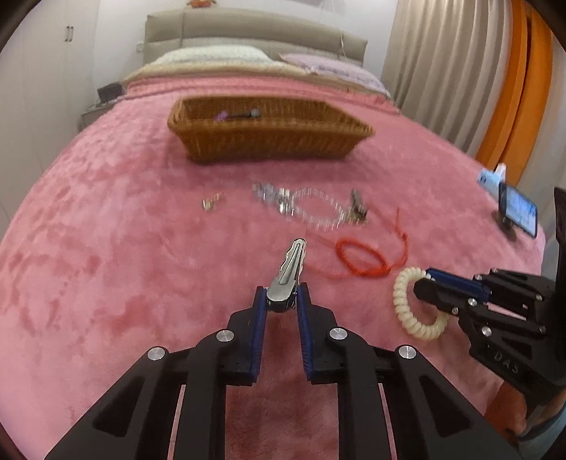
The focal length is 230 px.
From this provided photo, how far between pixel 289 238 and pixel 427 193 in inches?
10.83

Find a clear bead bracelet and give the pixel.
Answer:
[315, 208]

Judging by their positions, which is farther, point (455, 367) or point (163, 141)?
point (163, 141)

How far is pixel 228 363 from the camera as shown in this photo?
6.4cm

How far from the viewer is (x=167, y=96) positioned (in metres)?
0.64

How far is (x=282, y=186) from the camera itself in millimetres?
245

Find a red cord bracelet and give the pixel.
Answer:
[360,258]

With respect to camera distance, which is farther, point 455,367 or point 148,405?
point 455,367

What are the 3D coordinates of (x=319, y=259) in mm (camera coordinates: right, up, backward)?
(28, -23, -174)

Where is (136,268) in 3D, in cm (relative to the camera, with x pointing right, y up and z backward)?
(-10.7, -2.7, -13.7)

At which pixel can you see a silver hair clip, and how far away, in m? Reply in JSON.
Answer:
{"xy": [289, 272], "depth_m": 0.129}

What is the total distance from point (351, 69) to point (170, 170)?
5.048ft

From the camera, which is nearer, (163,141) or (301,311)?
(301,311)

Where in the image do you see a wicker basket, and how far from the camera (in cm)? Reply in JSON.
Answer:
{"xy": [268, 140], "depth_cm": 26.3}

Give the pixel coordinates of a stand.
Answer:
(506, 222)

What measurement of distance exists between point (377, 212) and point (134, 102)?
850mm

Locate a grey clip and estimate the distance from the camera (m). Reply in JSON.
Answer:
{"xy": [356, 206], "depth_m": 0.238}

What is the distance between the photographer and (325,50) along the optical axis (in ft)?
4.73

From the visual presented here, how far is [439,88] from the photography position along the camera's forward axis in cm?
131.9

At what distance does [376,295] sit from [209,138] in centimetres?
23.1

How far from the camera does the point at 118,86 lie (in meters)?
1.13

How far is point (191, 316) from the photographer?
0.12m

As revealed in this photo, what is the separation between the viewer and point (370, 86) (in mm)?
1249
